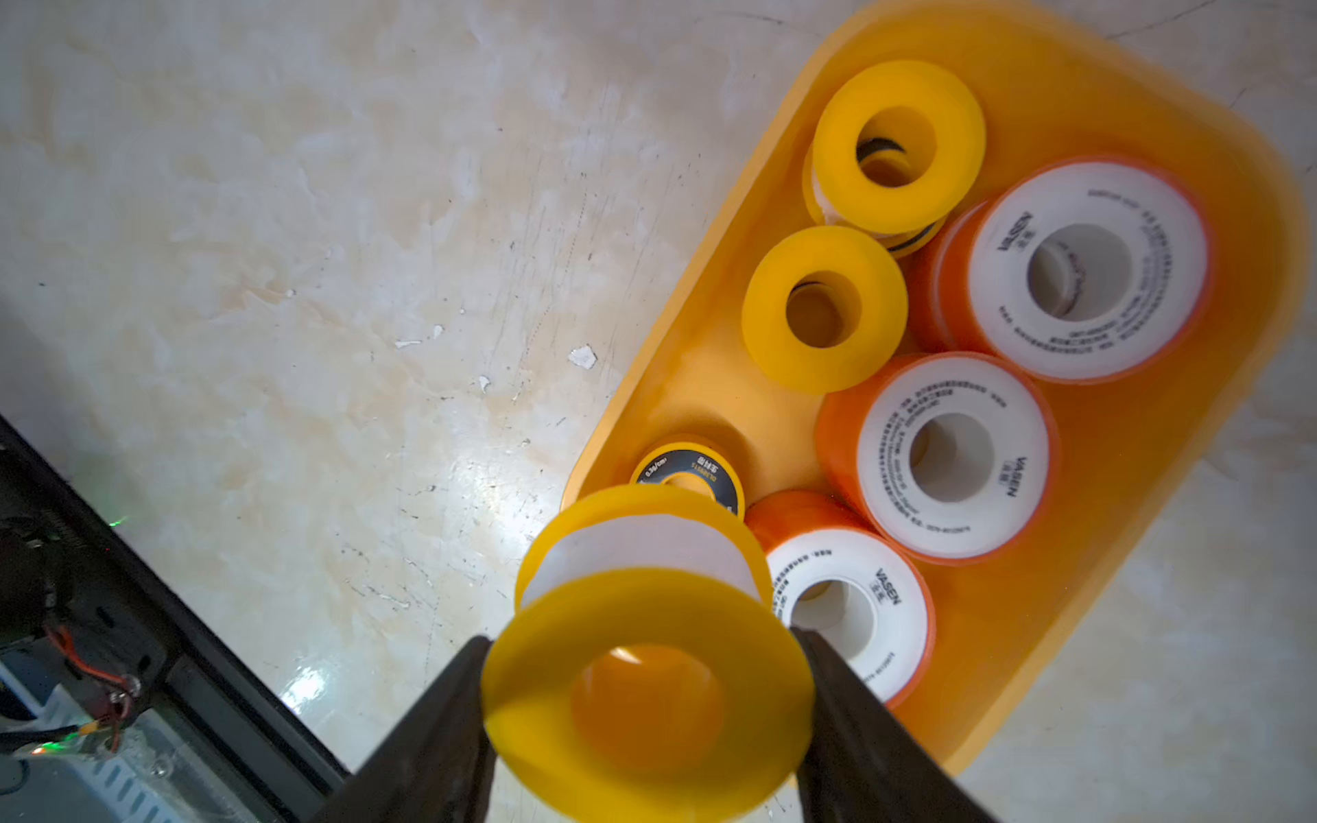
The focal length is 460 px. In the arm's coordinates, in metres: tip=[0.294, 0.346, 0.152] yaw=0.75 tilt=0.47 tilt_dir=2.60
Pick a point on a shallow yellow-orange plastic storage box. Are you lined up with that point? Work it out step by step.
Shallow yellow-orange plastic storage box: at (1072, 98)
Going straight down, the gripper lands at: (646, 660)
Gap right in the image ≈ 0.132 m
Gap up in the image ≈ 0.145 m
Image right, in the arm's axes = (cos(yaw), sin(yaw)) = (cos(0.75), sin(0.75)) = (0.732, 0.682)
Image up, in the arm's axes = (-sin(yaw), cos(yaw)) = (-0.682, 0.732)
Move = gap right · image right + gap up · image up = 0.132 · (0.732, 0.682) + 0.145 · (-0.682, 0.732) = (-0.002, 0.196) m
New position = tip + move = (0.294, 0.346) + (-0.002, 0.196) = (0.292, 0.542) m
Distance to move = √((-0.002)² + 0.196²) = 0.196 m
Lined up (within 0.02 m)? 0.196 ≥ 0.02, so no
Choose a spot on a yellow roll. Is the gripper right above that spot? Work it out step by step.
Yellow roll: at (903, 101)
Going straight down, the gripper lands at: (646, 660)
Gap right in the image ≈ 0.082 m
Gap up in the image ≈ 0.152 m
Image right, in the arm's axes = (cos(yaw), sin(yaw)) = (cos(0.75), sin(0.75)) = (0.732, 0.682)
Image up, in the arm's axes = (-sin(yaw), cos(yaw)) = (-0.682, 0.732)
Move = gap right · image right + gap up · image up = 0.082 · (0.732, 0.682) + 0.152 · (-0.682, 0.732) = (-0.044, 0.167) m
New position = tip + move = (0.294, 0.346) + (-0.044, 0.167) = (0.250, 0.513) m
Distance to move = √((-0.044)² + 0.167²) = 0.173 m
Lined up (within 0.02 m)? 0.173 ≥ 0.02, so no
